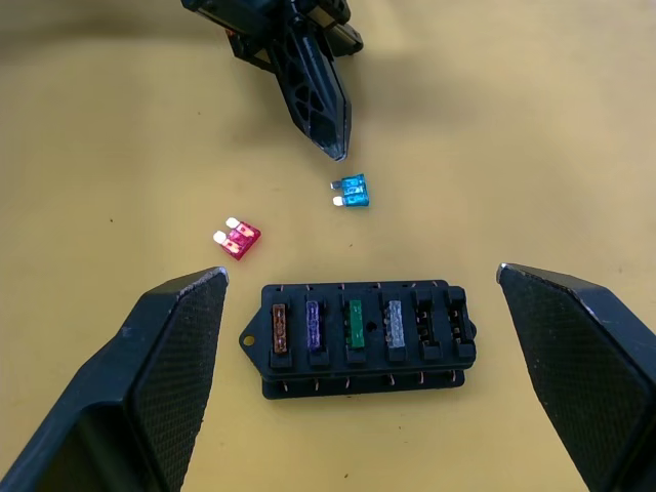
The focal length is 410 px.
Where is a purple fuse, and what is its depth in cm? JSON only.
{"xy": [311, 306], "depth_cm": 16.3}
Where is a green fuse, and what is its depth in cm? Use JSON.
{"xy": [356, 330], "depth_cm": 16.2}
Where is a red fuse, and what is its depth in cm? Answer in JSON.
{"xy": [244, 235], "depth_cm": 20.4}
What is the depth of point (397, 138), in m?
0.247
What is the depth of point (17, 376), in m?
0.171
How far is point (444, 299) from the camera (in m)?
0.177
